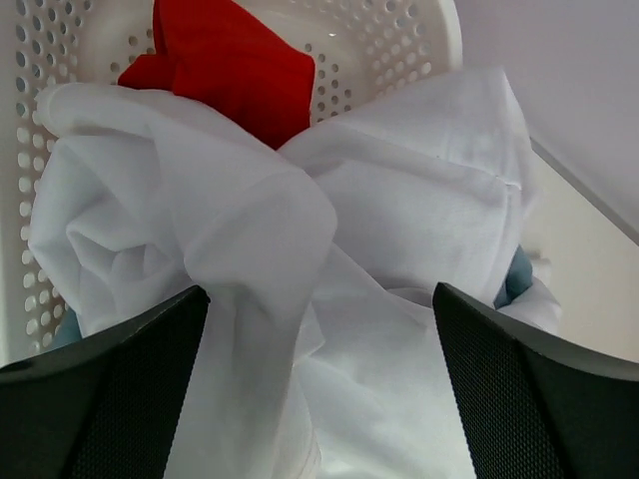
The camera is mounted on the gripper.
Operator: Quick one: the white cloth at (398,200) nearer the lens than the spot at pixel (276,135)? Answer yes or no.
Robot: yes
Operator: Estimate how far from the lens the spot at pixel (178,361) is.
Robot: 118 mm
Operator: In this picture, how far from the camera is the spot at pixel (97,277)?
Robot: 149 mm
